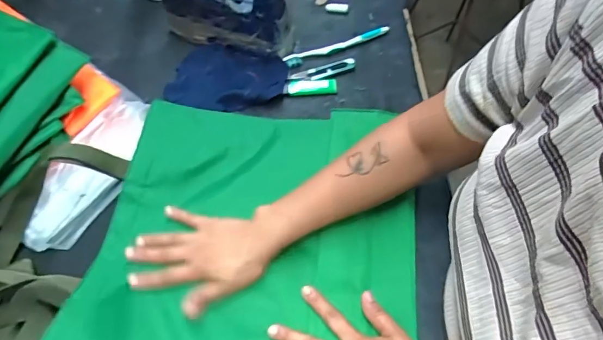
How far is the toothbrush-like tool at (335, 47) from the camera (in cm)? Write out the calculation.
Opposite edges: (286, 62), (389, 27)
Real span parallel to the image plane ≈ 17.1 cm
Span in pixels = √((389 − 286)² + (62 − 27)²) = 109 px
Focal length ≈ 420 px
Depth = focal length × real span / span in pixels = 420 × 17.1 / 109 = 65.9 cm
